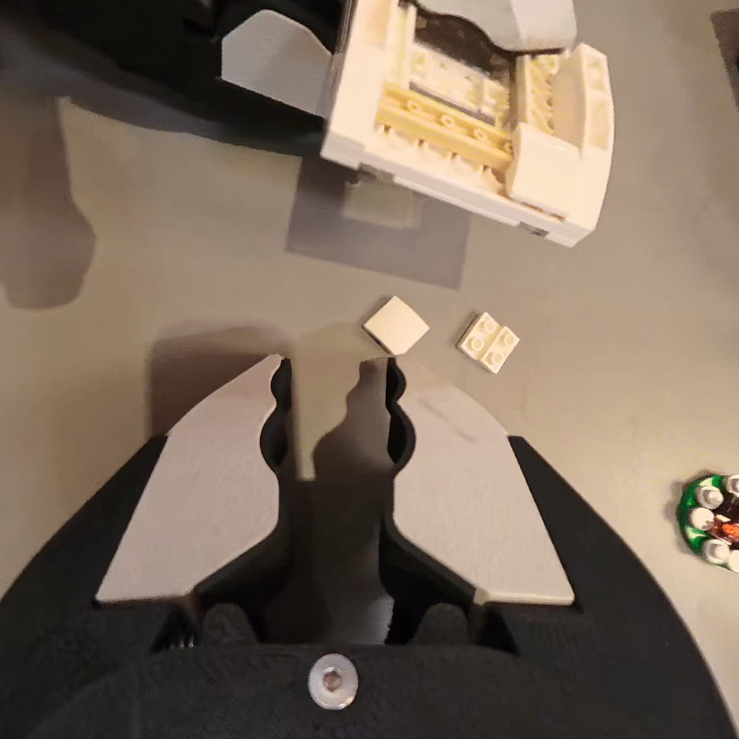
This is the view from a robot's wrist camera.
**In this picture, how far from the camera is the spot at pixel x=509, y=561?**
Around 6.8 centimeters

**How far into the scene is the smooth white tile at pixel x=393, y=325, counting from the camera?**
Around 15.6 centimeters

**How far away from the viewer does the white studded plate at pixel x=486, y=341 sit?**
Around 15.9 centimeters

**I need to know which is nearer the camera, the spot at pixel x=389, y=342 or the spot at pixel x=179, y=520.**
The spot at pixel x=179, y=520

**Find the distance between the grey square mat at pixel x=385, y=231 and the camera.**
Around 16.4 centimeters

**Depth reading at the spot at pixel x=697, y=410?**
Around 16.5 centimeters

